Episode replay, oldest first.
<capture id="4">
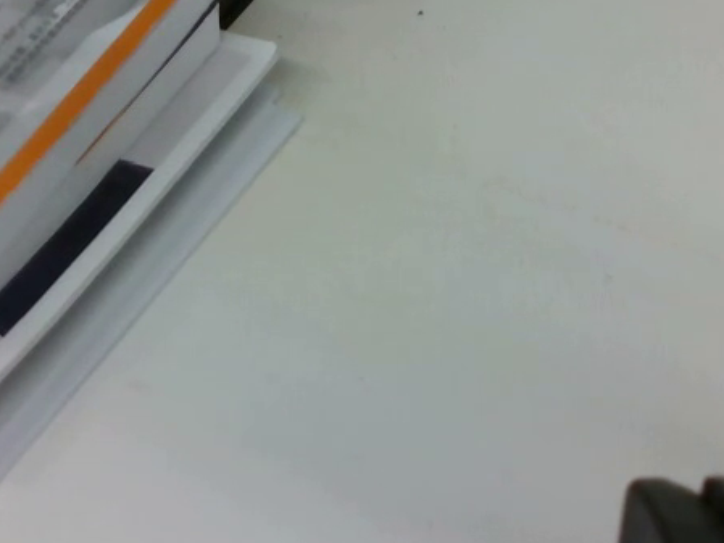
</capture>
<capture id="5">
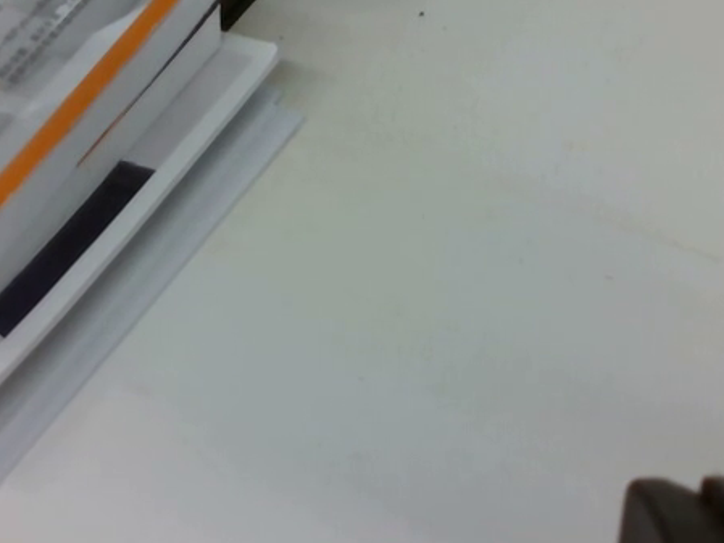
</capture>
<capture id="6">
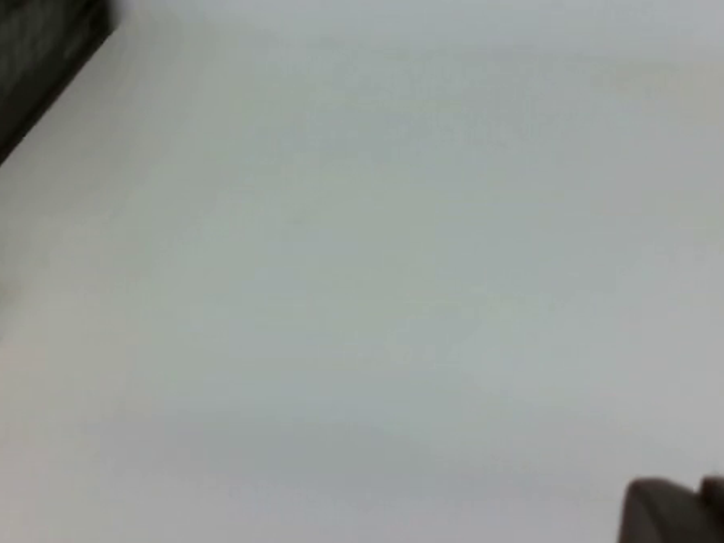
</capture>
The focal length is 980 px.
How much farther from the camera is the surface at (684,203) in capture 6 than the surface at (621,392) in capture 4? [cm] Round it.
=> 14 centimetres
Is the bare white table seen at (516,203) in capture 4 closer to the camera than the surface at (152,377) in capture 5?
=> no
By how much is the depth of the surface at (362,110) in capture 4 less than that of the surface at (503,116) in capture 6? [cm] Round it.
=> 12 centimetres
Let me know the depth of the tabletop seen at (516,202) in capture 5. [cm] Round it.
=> approx. 37 centimetres
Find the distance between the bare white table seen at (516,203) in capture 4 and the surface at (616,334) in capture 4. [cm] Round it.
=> approx. 6 centimetres
